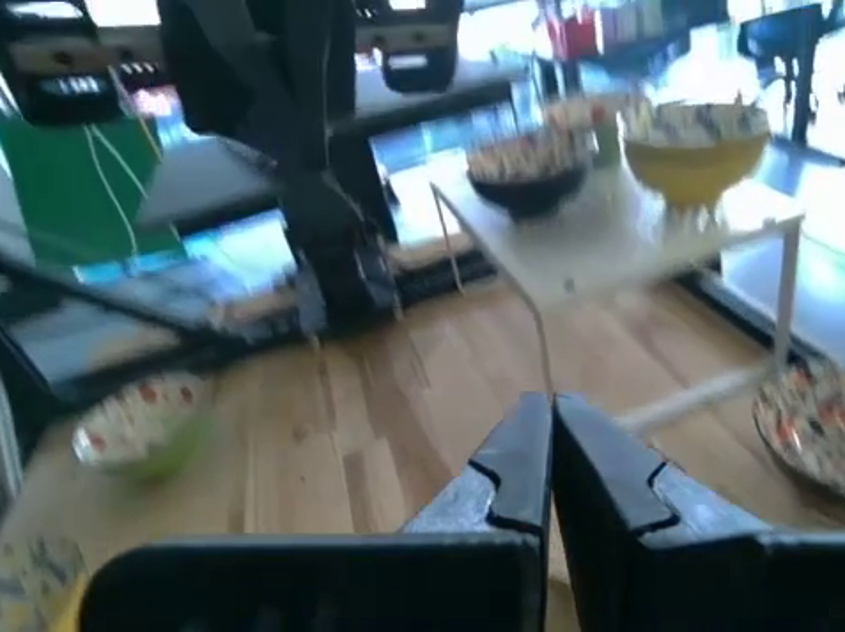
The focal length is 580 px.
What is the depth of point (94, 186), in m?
2.767
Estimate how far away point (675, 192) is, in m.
0.455
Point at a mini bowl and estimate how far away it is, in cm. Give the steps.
Location: (137, 436)
Opposite edges: (77, 427), (206, 427)
Span in pixels = 206 − 77 = 129 px
Actual span ≈ 12.5 cm
Depth = focal length × actual span ÷ span in pixels = 580 × 12.5 ÷ 129 = 56.2 cm
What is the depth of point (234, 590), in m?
0.035
